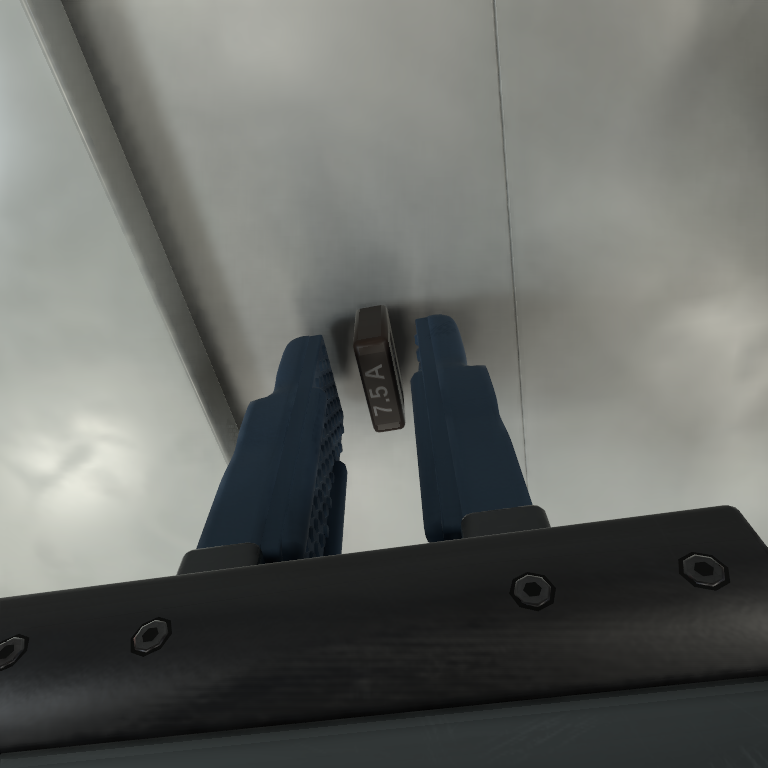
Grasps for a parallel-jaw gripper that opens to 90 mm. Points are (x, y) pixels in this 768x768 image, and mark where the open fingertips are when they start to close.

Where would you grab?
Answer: [[325, 366], [436, 347]]

